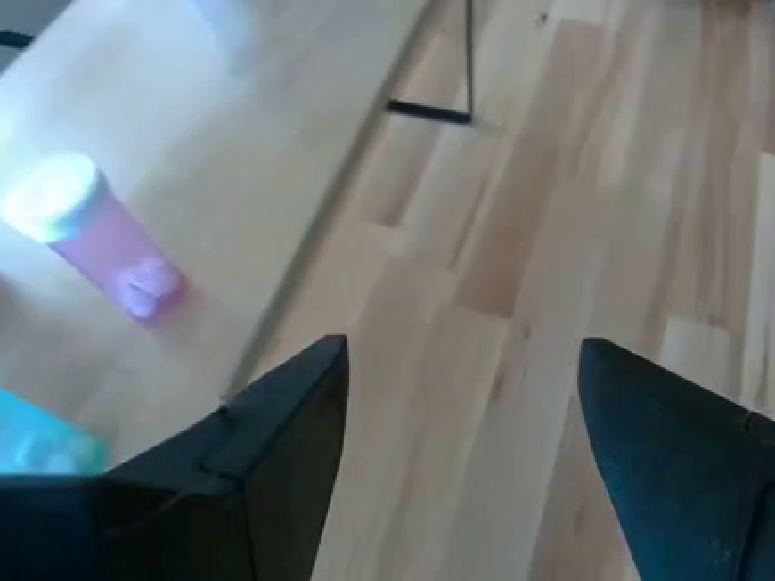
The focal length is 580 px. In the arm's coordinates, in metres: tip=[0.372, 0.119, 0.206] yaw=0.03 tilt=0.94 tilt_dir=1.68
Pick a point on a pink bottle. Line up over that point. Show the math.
Pink bottle: pixel (89, 234)
Going straight down, the gripper lands at: (491, 542)
Error right in the picture ≈ -0.111 m
Error up in the picture ≈ 0.056 m
Picture right, in the arm's axes = (cos(yaw), sin(yaw)) = (cos(0.03), sin(0.03)) = (1.000, 0.030)
Picture up, in the arm's axes = (-sin(yaw), cos(yaw)) = (-0.030, 1.000)
Move = error right × picture right + error up × picture up = -0.111 × (1.000, 0.030) + 0.056 × (-0.030, 1.000) = (-0.113, 0.053) m
Target = tip + move = (0.372, 0.119) + (-0.113, 0.053) = (0.259, 0.172) m
Length of the move = √((-0.113)² + 0.053²) = 0.125 m
Lined up before moving (within 0.02 m)? 0.125 ≥ 0.02, so no
